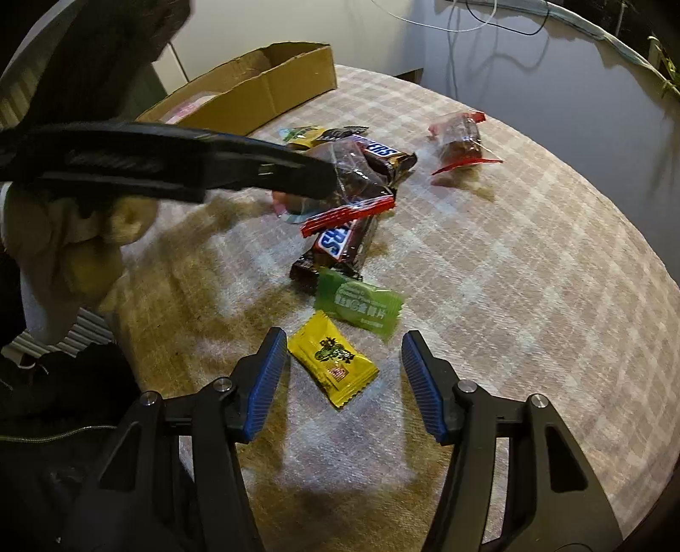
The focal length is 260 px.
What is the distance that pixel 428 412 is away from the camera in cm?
7.2

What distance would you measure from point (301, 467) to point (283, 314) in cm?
8.7

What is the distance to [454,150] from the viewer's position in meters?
0.169

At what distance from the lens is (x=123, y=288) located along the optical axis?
0.172 metres

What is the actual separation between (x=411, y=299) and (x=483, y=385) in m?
0.064

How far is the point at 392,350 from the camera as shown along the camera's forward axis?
129mm

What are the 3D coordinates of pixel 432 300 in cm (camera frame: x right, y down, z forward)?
(5.1, 1.8, 14.1)

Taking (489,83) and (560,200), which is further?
(489,83)

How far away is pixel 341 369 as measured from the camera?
0.391 feet

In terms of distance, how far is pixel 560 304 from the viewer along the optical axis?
0.125m

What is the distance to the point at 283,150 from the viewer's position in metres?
0.094

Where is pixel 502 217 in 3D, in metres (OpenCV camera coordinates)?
(0.116, -0.037, 0.161)

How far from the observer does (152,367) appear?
5.38 inches

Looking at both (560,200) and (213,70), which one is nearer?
(560,200)

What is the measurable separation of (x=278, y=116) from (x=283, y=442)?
313 millimetres

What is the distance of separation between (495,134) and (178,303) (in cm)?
31.9

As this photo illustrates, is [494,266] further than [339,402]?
Yes

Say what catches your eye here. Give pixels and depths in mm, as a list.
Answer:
- yellow candy packet (332, 359): 122 mm
